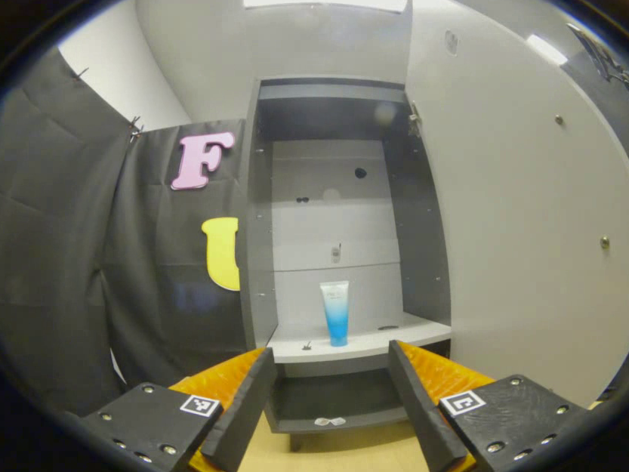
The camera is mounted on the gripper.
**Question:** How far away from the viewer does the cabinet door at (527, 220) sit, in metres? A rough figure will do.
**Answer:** I'd estimate 0.21 metres.

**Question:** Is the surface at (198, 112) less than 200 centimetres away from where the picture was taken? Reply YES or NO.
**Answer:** NO

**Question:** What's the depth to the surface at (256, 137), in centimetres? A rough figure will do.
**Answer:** Estimated at 47 centimetres.

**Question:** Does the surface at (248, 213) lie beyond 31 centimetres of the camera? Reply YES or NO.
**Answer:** YES

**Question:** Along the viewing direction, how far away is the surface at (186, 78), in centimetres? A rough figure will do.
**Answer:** Maybe 174 centimetres.

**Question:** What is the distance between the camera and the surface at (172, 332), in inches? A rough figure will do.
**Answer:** Its depth is about 32 inches.

